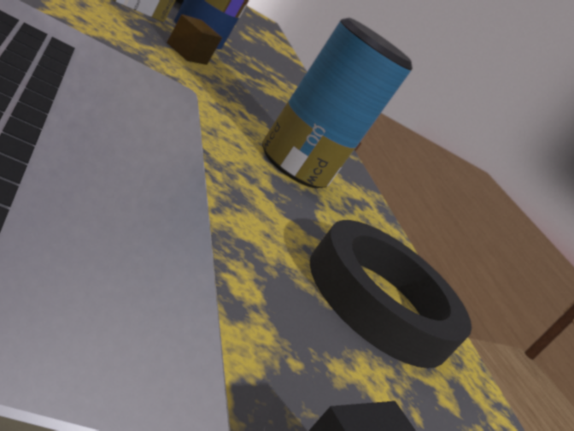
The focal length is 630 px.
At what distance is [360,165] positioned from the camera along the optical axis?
0.636m

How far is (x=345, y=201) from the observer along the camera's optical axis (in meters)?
0.525

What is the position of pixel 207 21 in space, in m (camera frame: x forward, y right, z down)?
(0.657, -0.083, -0.203)

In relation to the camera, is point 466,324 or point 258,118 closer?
point 466,324

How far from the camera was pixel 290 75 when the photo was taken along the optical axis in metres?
0.783

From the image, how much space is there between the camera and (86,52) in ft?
1.415

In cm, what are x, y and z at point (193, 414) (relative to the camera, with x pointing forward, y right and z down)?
(22.0, -3.3, 7.0)

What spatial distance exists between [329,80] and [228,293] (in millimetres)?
211

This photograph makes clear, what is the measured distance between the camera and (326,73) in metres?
0.463

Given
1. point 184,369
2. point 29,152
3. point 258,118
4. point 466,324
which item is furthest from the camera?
point 258,118

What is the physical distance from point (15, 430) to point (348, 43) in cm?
35.0

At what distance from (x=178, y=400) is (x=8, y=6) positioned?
1.058 feet

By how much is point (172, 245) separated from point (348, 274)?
0.110 meters

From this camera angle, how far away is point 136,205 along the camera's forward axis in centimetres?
30.9

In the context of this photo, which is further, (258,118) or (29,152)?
(258,118)

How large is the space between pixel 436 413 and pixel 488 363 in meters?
1.216

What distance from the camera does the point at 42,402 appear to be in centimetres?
18.9

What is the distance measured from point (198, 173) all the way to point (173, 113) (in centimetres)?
7.5

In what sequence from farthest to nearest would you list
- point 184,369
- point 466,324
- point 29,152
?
point 466,324 → point 29,152 → point 184,369

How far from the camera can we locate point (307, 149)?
48.0 cm

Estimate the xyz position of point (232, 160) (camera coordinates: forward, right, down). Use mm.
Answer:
(458, -40, -40)

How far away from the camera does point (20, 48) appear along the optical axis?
374 millimetres
